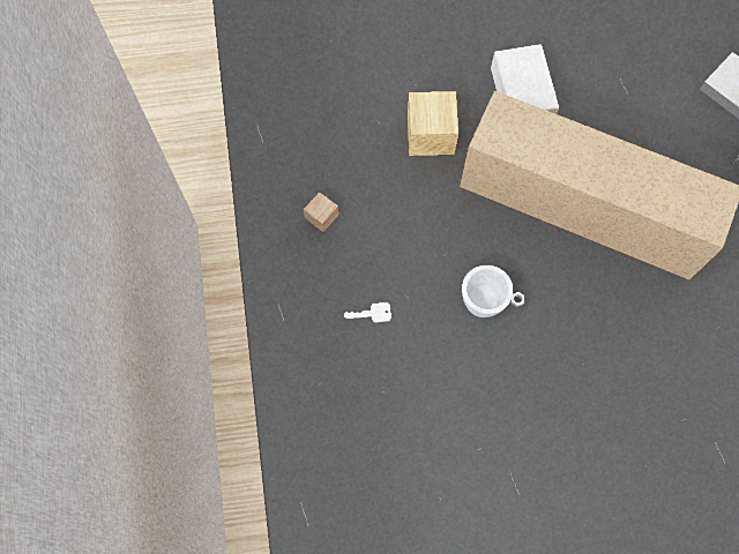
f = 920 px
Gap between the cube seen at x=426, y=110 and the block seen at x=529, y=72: 0.05 metres
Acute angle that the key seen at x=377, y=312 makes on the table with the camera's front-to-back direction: 85 deg
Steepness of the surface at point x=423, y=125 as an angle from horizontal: 0 deg
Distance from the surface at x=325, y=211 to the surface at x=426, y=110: 0.15 metres
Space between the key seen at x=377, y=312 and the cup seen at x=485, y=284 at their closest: 0.08 metres
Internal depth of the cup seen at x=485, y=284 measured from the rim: 0.04 metres
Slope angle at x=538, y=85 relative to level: 0 deg
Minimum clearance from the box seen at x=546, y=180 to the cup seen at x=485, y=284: 0.08 metres
